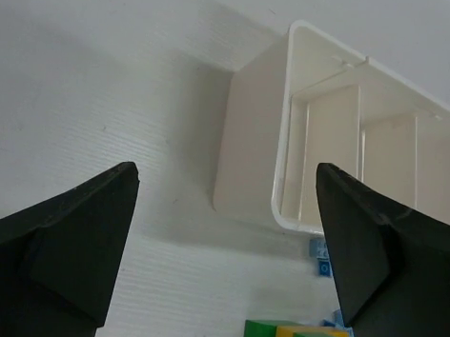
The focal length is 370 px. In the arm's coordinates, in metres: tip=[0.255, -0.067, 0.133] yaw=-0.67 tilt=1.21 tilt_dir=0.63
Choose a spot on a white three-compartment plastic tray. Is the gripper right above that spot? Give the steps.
White three-compartment plastic tray: pixel (249, 144)
Going straight down, the gripper lands at: (127, 192)
Offset right in the picture ~ 0.068 m
Offset up in the picture ~ 0.032 m
Picture right, in the arm's axes = (cos(yaw), sin(yaw)) = (cos(-0.67), sin(-0.67)) = (0.784, -0.621)
Picture up, in the arm's axes = (-sin(yaw), cos(yaw)) = (0.621, 0.784)
Move = offset right * picture right + offset up * picture up = 0.068 * (0.784, -0.621) + 0.032 * (0.621, 0.784) = (0.073, -0.017) m
New position = tip + move = (0.255, -0.067) + (0.073, -0.017) = (0.328, -0.084) m
Length of the move = sqrt(0.073**2 + (-0.017)**2) = 0.075 m
Lined up (within 0.02 m)? 0.075 >= 0.02, so no
